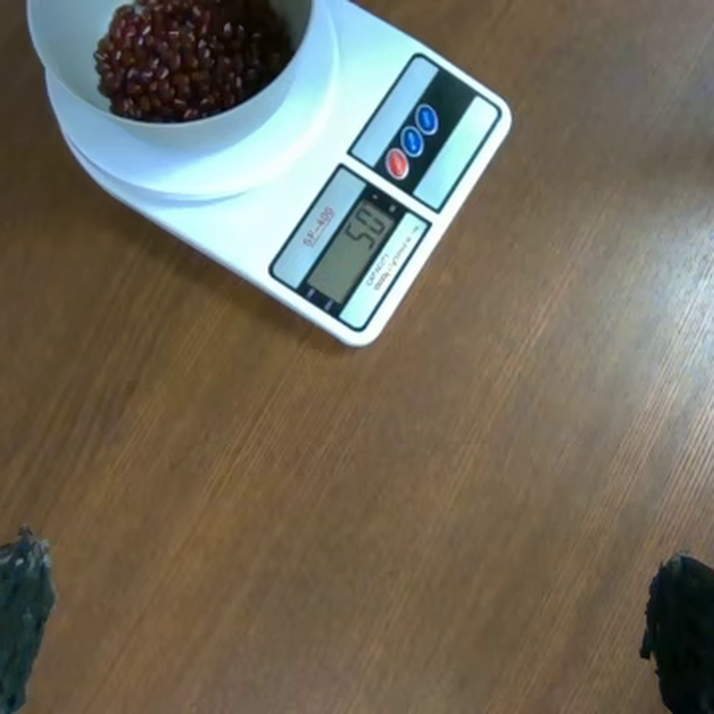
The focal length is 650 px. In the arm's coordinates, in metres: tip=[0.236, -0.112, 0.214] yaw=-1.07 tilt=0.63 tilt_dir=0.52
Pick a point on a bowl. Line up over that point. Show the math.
Bowl: pixel (70, 42)
Where the gripper would land: (366, 506)
Gap right in the picture ≈ -0.133 m
Gap up in the picture ≈ 0.204 m
Picture right, in the arm's axes = (cos(yaw), sin(yaw)) = (cos(-1.07), sin(-1.07)) = (0.480, -0.877)
Picture up, in the arm's axes = (-sin(yaw), cos(yaw)) = (0.877, 0.480)
Move = gap right × picture right + gap up × picture up = -0.133 × (0.480, -0.877) + 0.204 × (0.877, 0.480) = (0.115, 0.215) m
Goal = tip + move = (0.236, -0.112) + (0.115, 0.215) = (0.351, 0.103) m
Length of the move = √(0.115² + 0.215²) = 0.244 m
Lined up before moving (within 0.02 m)? 0.244 ≥ 0.02, so no
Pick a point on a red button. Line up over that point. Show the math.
Red button: pixel (395, 159)
Where the gripper would land: (366, 506)
Gap right in the picture ≈ 0.014 m
Gap up in the picture ≈ 0.174 m
Picture right, in the arm's axes = (cos(yaw), sin(yaw)) = (cos(-1.07), sin(-1.07)) = (0.480, -0.877)
Picture up, in the arm's axes = (-sin(yaw), cos(yaw)) = (0.877, 0.480)
Move = gap right × picture right + gap up × picture up = 0.014 × (0.480, -0.877) + 0.174 × (0.877, 0.480) = (0.159, 0.071) m
Goal = tip + move = (0.236, -0.112) + (0.159, 0.071) = (0.395, -0.041) m
Length of the move = √(0.159² + 0.071²) = 0.174 m
Lined up before moving (within 0.02 m)? 0.174 ≥ 0.02, so no
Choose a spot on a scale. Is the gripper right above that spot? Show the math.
Scale: pixel (316, 205)
Where the gripper would land: (366, 506)
Gap right in the picture ≈ -0.025 m
Gap up in the picture ≈ 0.147 m
Picture right, in the arm's axes = (cos(yaw), sin(yaw)) = (cos(-1.07), sin(-1.07)) = (0.480, -0.877)
Picture up, in the arm's axes = (-sin(yaw), cos(yaw)) = (0.877, 0.480)
Move = gap right × picture right + gap up × picture up = -0.025 × (0.480, -0.877) + 0.147 × (0.877, 0.480) = (0.117, 0.092) m
Goal = tip + move = (0.236, -0.112) + (0.117, 0.092) = (0.353, -0.020) m
Length of the move = √(0.117² + 0.092²) = 0.149 m
Lined up (within 0.02 m)? 0.149 ≥ 0.02, so no
